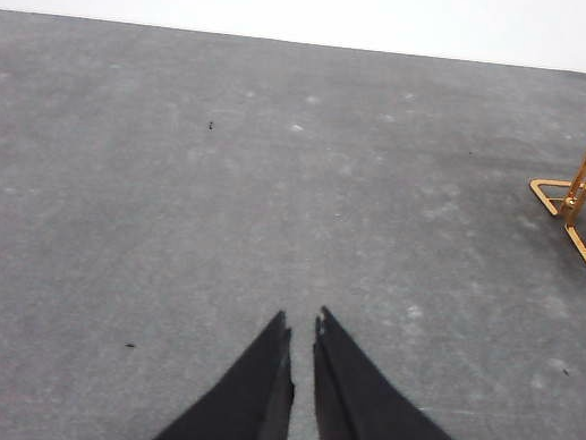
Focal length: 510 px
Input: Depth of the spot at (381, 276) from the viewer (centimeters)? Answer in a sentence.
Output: The camera sees the spot at (381, 276) at a depth of 31.5 cm.
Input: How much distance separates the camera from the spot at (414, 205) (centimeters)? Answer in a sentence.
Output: The estimated depth of the spot at (414, 205) from the camera is 38.6 cm.
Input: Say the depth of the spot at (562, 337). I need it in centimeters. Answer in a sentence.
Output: The z-distance from the camera to the spot at (562, 337) is 28.8 cm.
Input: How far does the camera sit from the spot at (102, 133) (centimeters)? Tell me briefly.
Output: The spot at (102, 133) sits 42.8 cm from the camera.
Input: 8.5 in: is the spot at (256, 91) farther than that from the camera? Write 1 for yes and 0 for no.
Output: 1
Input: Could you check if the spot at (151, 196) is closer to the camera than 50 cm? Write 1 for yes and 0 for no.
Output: 1
